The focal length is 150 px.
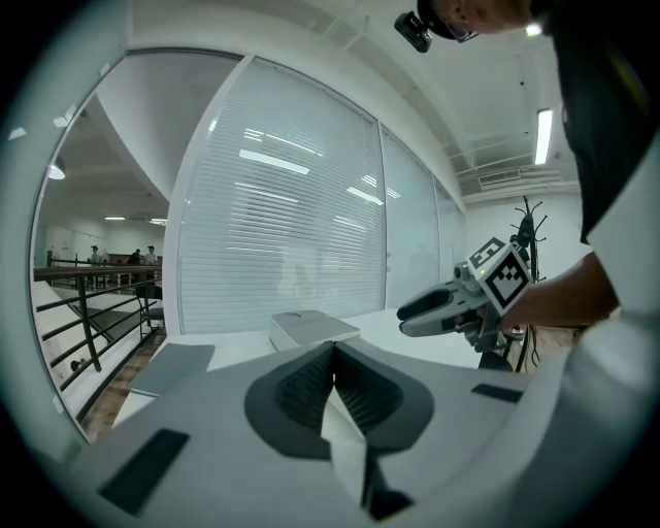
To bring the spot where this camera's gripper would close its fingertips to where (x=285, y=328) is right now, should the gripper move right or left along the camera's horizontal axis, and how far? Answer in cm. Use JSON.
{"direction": "left", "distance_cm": 13.3}

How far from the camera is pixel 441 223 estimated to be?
1.681m

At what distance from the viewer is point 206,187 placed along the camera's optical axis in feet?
1.461

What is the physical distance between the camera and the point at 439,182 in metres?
1.773

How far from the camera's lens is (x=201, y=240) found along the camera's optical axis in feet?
1.461

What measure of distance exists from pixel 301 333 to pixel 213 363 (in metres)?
0.244

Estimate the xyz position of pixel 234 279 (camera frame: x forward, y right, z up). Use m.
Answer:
(0.510, -0.345, -0.056)

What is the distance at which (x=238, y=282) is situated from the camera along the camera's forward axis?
1.698 ft

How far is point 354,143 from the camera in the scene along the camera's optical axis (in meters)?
0.863

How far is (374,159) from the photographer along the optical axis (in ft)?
3.186

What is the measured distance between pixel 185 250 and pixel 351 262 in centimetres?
72.5

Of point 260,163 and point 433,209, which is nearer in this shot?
point 260,163

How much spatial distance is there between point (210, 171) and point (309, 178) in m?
0.427

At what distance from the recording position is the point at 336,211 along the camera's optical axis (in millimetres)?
768

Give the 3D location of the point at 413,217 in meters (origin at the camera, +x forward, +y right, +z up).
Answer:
(1.230, 0.718, 0.413)

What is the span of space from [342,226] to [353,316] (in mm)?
485

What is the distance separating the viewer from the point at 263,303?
566mm

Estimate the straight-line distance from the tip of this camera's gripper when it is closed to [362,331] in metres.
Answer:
0.546

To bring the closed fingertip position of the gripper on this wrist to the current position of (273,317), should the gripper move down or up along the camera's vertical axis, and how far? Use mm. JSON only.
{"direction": "down", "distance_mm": 122}

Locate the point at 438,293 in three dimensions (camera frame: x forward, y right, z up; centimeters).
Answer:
(22.9, 18.3, -4.9)

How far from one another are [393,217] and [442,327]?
1.014 m

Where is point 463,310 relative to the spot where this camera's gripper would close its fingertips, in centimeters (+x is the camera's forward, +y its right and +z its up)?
(5.0, 16.3, -0.6)

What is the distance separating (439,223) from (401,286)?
1.173m

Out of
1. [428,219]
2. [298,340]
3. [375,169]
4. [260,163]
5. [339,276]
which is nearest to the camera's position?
[298,340]

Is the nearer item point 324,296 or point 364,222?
point 324,296

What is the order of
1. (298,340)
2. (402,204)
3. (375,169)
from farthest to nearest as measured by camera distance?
(402,204)
(375,169)
(298,340)
